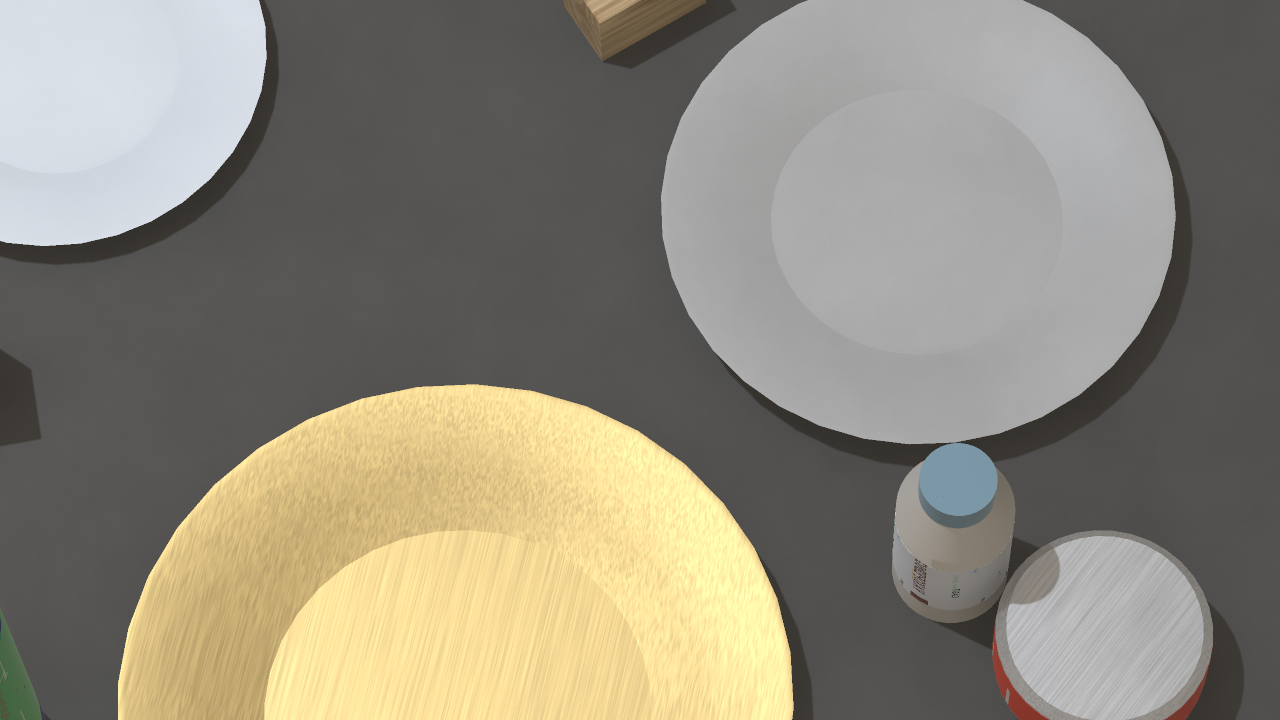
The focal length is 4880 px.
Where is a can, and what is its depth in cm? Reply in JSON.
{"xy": [1102, 632], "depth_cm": 190.3}
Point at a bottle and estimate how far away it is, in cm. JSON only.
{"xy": [953, 534], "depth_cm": 187.3}
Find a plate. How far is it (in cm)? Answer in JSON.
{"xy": [918, 215], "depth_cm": 200.9}
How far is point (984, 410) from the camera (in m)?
1.962
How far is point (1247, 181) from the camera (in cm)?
201.6
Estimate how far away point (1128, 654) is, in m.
1.899
